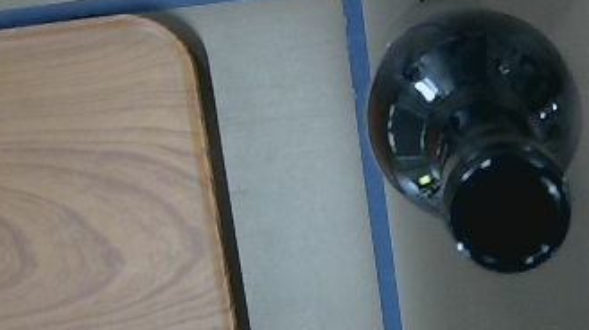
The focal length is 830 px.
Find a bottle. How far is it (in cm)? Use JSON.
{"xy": [507, 90], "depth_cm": 25.4}
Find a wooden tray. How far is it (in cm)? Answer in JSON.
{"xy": [17, 241], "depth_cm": 44.3}
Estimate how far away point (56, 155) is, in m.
0.436
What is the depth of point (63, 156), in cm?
43.6
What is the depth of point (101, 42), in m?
0.426
